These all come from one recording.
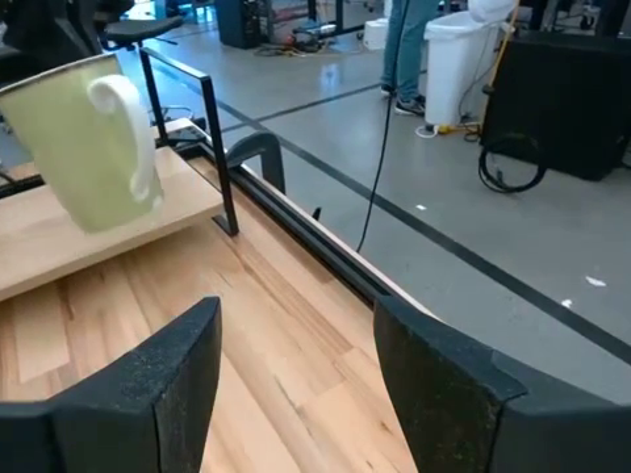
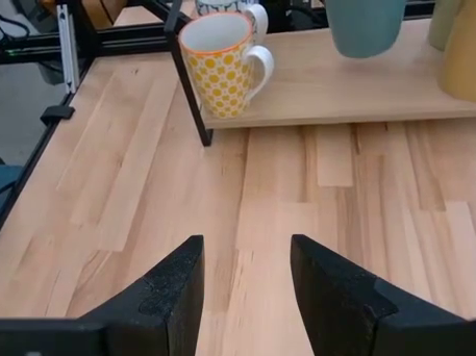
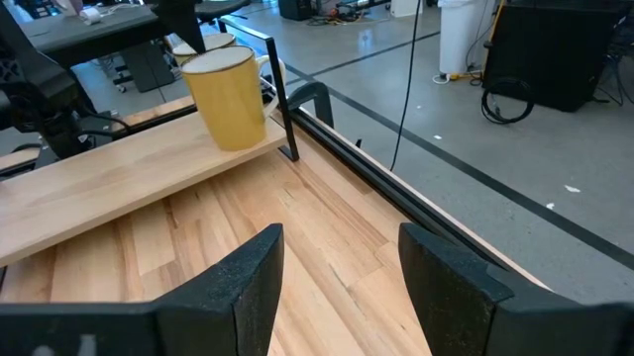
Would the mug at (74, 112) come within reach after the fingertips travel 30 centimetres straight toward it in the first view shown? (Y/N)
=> Y
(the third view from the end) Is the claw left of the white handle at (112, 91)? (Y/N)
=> N
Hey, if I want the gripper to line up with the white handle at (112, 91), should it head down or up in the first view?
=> up
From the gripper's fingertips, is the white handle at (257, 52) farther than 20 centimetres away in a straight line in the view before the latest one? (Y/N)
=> Y
